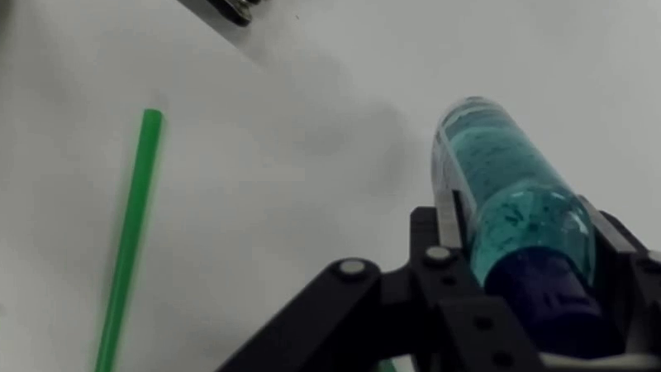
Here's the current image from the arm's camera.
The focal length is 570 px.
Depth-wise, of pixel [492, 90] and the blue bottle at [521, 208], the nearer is the blue bottle at [521, 208].
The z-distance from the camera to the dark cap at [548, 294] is 124 mm.
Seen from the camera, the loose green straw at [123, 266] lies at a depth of 303 mm.
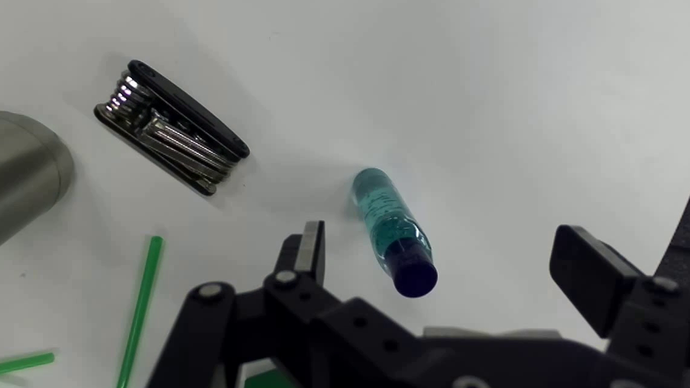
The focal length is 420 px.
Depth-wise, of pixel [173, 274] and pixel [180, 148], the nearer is pixel [180, 148].
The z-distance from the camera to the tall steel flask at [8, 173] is 230 mm.
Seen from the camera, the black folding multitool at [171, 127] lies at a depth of 252 mm.
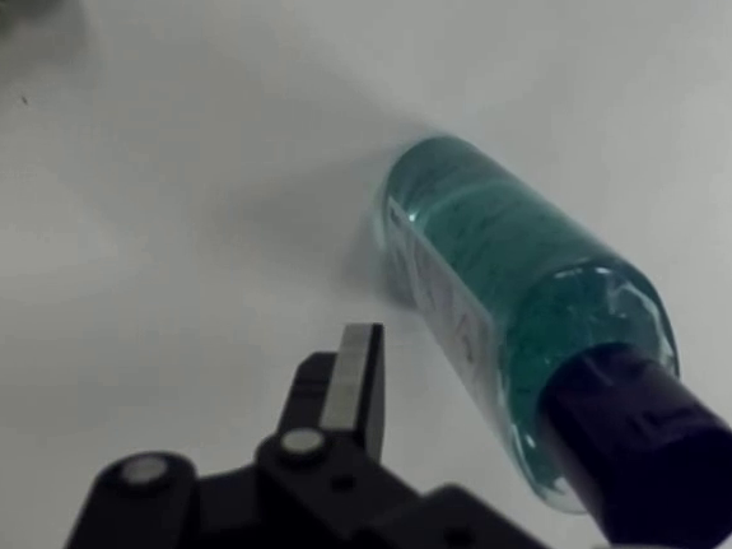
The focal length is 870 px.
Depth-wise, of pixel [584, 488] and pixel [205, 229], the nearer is pixel [584, 488].
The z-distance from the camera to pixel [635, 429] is 118 mm.
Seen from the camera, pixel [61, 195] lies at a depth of 199 mm.
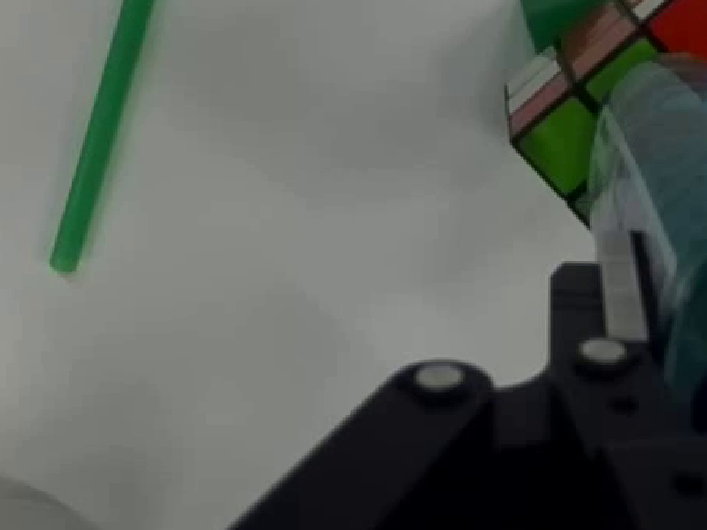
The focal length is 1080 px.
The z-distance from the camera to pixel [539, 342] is 348 mm.
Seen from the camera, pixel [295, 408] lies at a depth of 366 mm.
